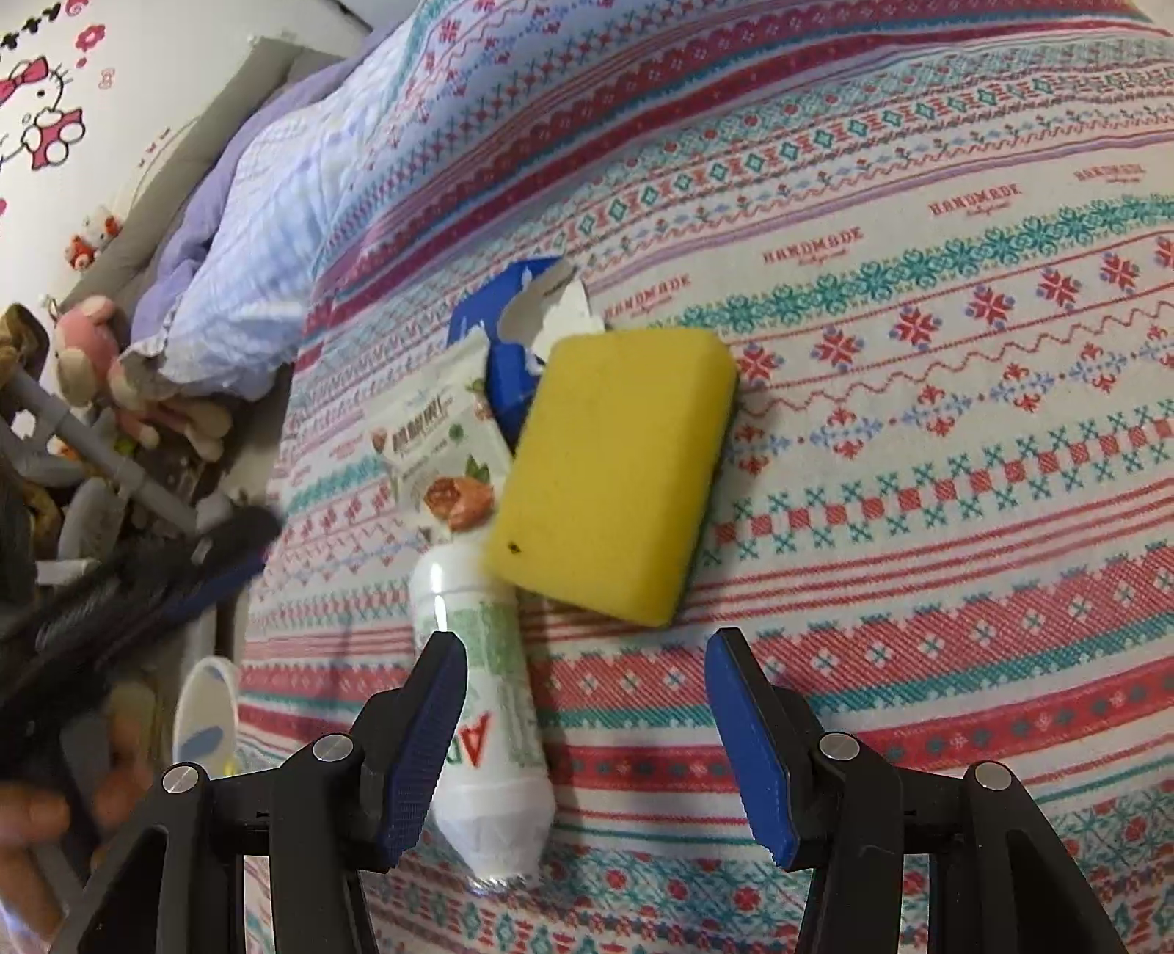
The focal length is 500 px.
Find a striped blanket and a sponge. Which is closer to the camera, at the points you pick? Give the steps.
Striped blanket: at (931, 541), depth ≈ 11.4 cm
Sponge: at (617, 551), depth ≈ 13.5 cm
Depths: 11.4 < 13.5
Answer: striped blanket
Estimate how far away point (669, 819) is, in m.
0.124
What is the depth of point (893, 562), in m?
0.119
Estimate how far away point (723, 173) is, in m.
0.185
